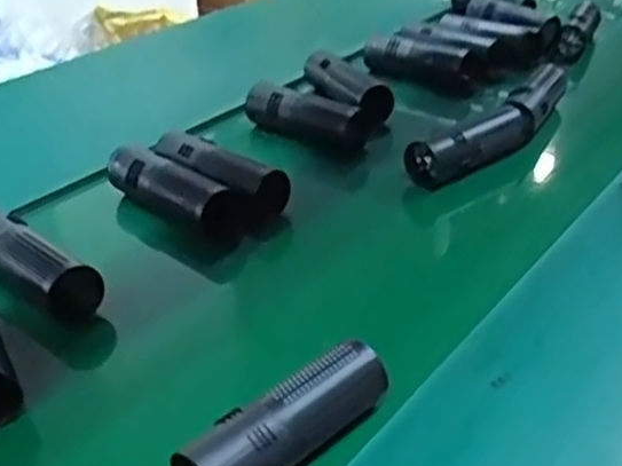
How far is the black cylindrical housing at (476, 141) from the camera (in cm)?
98.8
